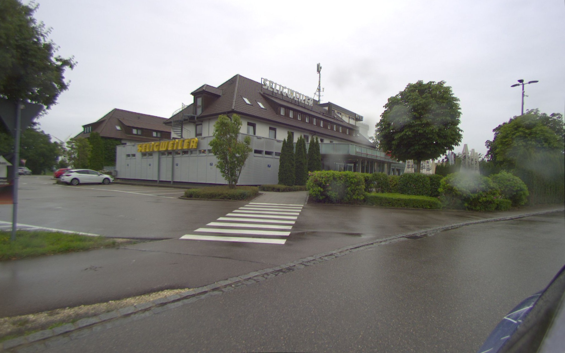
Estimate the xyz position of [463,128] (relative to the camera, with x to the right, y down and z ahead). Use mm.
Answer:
(11504, -2655, 18167)

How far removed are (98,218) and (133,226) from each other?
170cm

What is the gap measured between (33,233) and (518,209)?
1866cm

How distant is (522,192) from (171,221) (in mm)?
16442

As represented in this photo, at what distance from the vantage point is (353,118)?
79464 mm

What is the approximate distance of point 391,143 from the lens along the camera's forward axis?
19.9 meters

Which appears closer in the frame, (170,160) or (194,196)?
(194,196)

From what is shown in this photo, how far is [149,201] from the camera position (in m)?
12.6

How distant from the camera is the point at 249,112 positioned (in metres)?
27.4

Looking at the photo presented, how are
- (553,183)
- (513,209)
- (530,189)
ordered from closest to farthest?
(513,209) → (530,189) → (553,183)

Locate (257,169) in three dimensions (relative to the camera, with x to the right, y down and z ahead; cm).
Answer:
(-161, -24, 2186)

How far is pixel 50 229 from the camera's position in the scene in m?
6.57

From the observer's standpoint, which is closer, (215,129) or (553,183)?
(215,129)

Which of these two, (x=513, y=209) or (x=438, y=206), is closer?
(x=438, y=206)

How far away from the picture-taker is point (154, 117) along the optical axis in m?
58.6

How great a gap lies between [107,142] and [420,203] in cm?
4812

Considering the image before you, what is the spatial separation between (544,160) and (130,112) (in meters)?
58.8

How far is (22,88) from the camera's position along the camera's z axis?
5.54 meters

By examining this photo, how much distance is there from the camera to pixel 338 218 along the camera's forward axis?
9473 millimetres

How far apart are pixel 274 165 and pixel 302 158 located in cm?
281

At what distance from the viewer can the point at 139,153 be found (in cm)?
2993

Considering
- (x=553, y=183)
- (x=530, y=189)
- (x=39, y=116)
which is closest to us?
(x=39, y=116)

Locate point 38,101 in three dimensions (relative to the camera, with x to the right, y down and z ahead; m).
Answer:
(-5.31, -1.52, 6.47)
